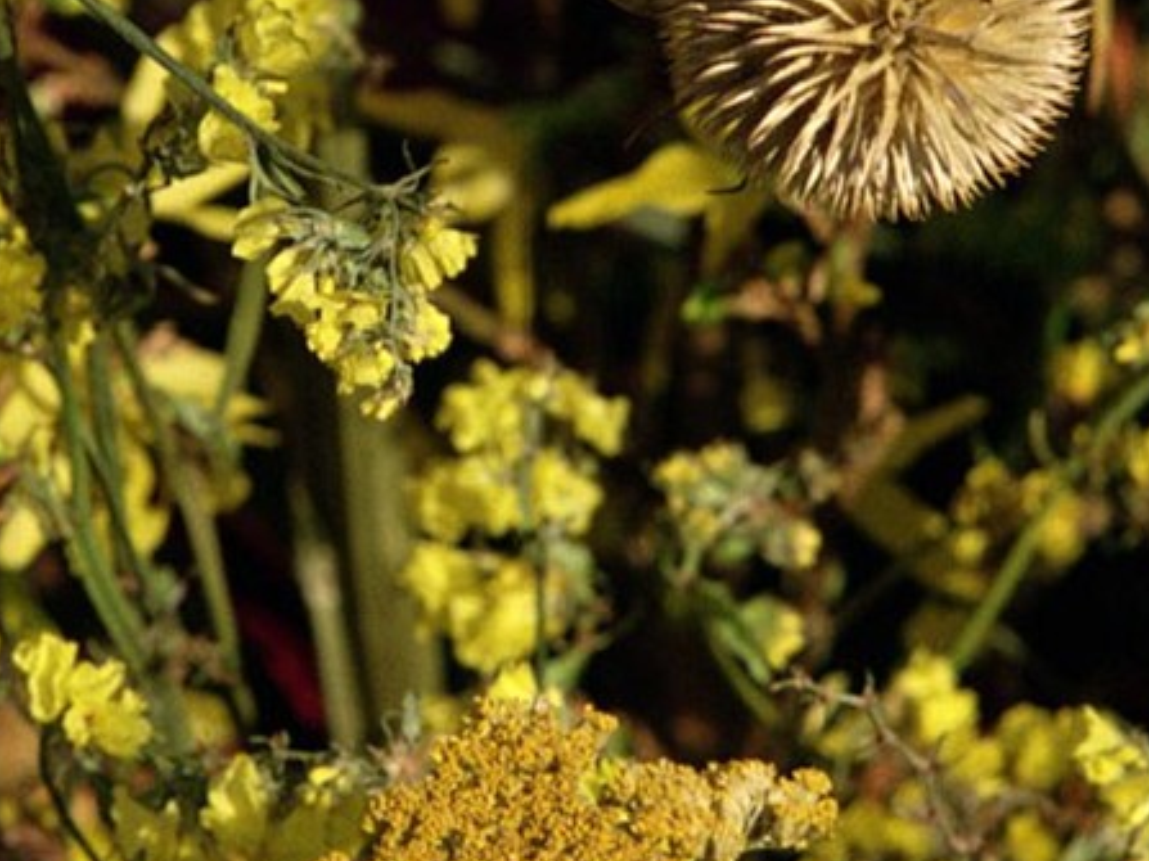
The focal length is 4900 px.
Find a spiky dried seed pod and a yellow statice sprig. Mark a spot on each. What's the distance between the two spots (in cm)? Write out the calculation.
Spiky dried seed pod: pixel (872, 8), depth: about 48.6 cm
Yellow statice sprig: pixel (512, 515), depth: about 53.9 cm
Gap in the image plane: about 6.3 cm
Depth gap = 53.9 - 48.6 = 5.3 cm
Straight-line distance = sqrt(gap in the image plane^2 + depth gap^2) = sqrt(6.3^2 + 5.3^2) = 8.2 cm
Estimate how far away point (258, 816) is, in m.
0.48
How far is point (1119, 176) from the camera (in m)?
0.63
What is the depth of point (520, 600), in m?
0.54
